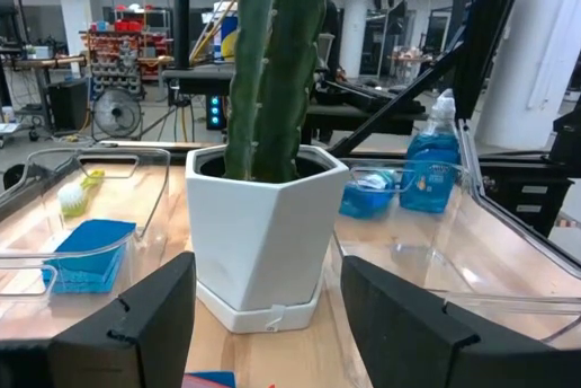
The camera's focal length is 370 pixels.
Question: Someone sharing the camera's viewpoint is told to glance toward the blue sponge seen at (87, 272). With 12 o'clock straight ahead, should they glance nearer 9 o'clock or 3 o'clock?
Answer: 9 o'clock.

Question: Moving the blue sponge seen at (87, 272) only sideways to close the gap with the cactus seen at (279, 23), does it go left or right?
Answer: Right.

